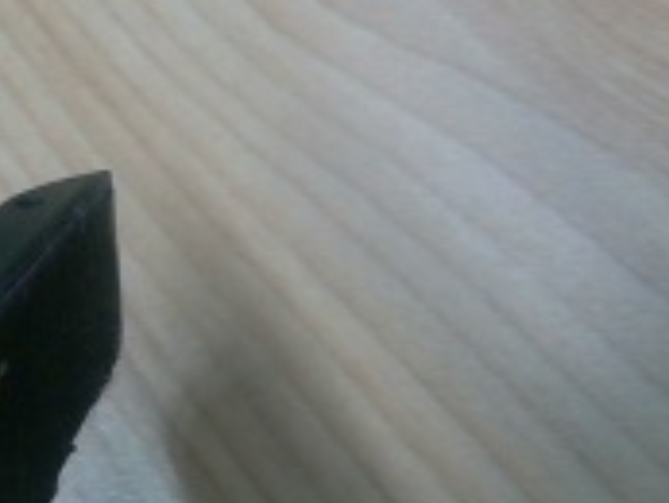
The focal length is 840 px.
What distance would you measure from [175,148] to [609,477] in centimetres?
7.7

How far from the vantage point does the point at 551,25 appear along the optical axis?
131 mm

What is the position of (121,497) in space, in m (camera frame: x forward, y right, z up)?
(0.108, -0.027, -0.031)

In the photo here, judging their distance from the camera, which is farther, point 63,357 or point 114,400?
point 114,400

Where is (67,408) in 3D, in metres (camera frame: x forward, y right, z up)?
(0.081, -0.025, -0.015)

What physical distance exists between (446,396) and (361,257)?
23 mm

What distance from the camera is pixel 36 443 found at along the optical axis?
0.07 meters

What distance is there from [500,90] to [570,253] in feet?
0.09

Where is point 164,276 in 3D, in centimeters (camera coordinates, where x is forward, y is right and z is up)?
(12.1, -2.4, -0.3)

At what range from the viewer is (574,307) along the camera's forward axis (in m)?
0.11

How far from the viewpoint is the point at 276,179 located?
0.411ft

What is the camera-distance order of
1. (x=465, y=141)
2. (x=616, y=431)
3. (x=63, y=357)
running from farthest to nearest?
(x=465, y=141) → (x=616, y=431) → (x=63, y=357)

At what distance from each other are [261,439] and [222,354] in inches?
0.51

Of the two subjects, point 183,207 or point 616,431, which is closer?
point 616,431

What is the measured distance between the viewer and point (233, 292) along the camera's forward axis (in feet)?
0.39

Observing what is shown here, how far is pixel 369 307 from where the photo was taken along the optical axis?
115 millimetres

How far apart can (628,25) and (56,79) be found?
0.09m

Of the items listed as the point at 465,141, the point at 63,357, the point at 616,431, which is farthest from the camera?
the point at 465,141

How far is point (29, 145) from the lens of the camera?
0.440 feet

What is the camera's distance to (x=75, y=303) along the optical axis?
0.08 metres

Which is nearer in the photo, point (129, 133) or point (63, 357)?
point (63, 357)

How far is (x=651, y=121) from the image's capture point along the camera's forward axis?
121mm
